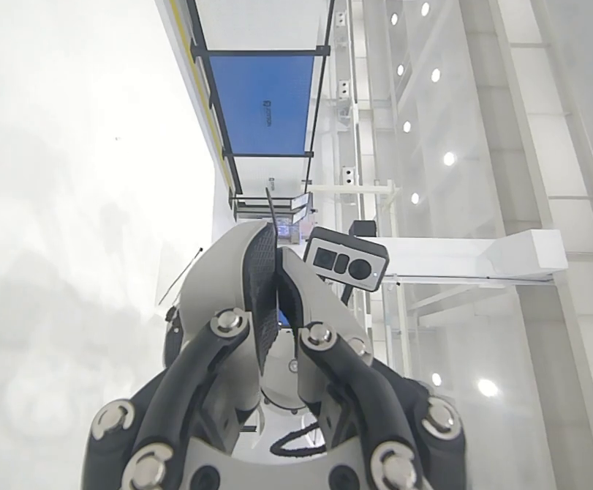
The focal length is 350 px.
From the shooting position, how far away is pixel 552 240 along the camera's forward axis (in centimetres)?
300.5

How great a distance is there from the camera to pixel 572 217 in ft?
10.08

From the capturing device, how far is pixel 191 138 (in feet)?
1.86

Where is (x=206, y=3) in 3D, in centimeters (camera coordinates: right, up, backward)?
(-55.9, 149.3, -201.3)

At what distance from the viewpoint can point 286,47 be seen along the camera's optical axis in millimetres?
2275

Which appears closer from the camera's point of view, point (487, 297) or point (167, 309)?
point (167, 309)

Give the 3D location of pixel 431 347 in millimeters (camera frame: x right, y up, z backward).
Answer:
(1745, -1330, -4427)

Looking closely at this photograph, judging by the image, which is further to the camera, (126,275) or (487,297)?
(487,297)

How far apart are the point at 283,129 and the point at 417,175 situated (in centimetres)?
277.3

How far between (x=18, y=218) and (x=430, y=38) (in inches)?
227.19

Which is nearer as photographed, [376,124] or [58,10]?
[58,10]

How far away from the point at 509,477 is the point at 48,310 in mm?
4111

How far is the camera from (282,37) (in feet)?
7.26

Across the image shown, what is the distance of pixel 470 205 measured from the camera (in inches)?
155.14

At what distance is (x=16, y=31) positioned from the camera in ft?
0.62

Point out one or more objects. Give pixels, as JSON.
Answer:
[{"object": "thin black zip tie", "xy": [270, 206]}]

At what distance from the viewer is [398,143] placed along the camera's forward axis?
208.85 inches

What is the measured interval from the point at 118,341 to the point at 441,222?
4.54 metres
